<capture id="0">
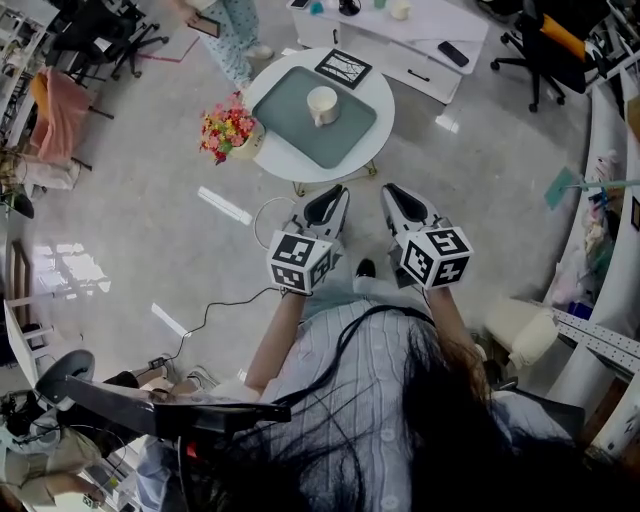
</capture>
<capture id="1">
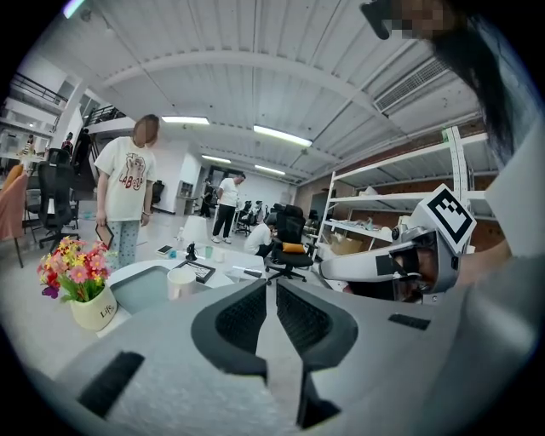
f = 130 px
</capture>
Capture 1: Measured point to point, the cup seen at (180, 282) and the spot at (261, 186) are 5.39 metres apart.
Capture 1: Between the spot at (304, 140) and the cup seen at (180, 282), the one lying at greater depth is the spot at (304, 140).
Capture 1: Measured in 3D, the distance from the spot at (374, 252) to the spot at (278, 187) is 5.57 metres.
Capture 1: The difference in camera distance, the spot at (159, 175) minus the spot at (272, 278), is 1.81 metres.
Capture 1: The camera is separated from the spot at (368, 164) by 2.18 metres.
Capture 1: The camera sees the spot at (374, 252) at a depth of 0.11 metres.
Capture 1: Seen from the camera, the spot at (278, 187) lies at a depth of 5.51 metres.
